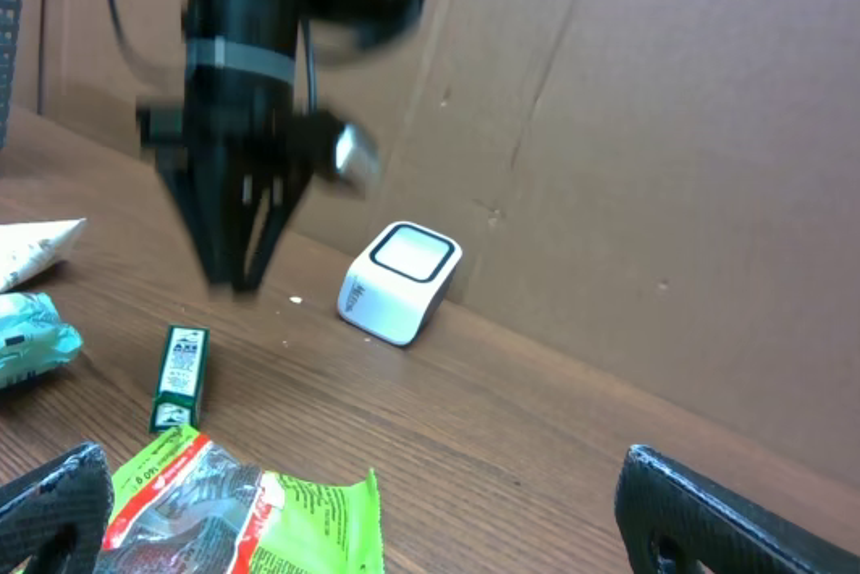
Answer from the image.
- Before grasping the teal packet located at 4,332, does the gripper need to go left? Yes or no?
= Yes.
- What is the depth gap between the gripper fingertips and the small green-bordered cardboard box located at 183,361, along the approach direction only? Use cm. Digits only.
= 24
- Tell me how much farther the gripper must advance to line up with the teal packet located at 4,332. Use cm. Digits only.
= 20
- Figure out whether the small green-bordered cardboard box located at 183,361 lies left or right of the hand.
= left
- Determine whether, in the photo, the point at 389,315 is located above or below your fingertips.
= Above.
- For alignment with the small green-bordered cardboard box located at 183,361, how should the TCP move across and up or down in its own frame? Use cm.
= 13 to the left, 13 down
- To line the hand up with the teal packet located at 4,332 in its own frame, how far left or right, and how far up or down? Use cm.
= 22 to the left, 9 down
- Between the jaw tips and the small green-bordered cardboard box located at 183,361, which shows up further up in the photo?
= The small green-bordered cardboard box located at 183,361.
